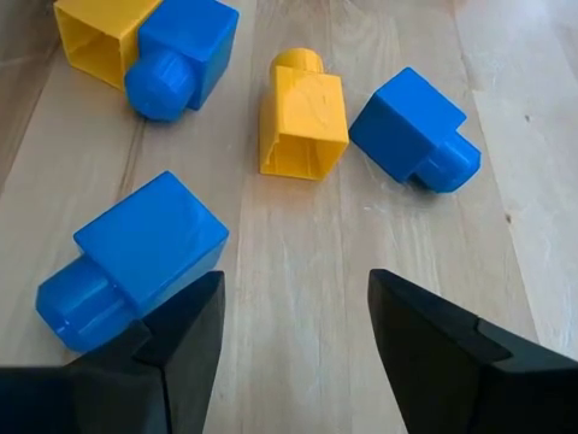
The camera sees the spot at <124, 239> at a depth of 11.6 cm.
From the viewpoint of this photo, the blue brick @ <137, 261> is 11.4 cm away.
The 3D distance between the spot at <310, 183> and the blue brick @ <137, 261> comes to 9.4 cm.
The distance separating the spot at <137, 160> and the spot at <298, 414> is roughly 11.8 cm.
From the spot at <192, 45> to the spot at <124, 239> it is 8.9 cm.
Relative to the camera, the spot at <298, 414> sits at a depth of 13.8 cm.
The range from the camera to the spot at <137, 160> is 16.3 cm.
